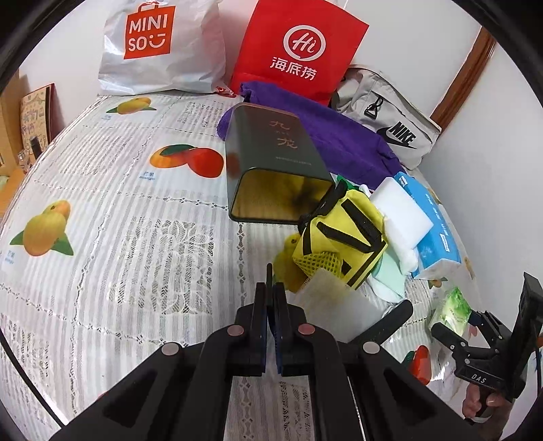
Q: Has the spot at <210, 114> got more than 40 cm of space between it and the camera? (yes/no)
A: No.
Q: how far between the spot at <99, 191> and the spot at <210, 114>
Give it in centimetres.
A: 20.5 cm.
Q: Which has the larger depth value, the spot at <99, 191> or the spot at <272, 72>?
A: The spot at <272, 72>.
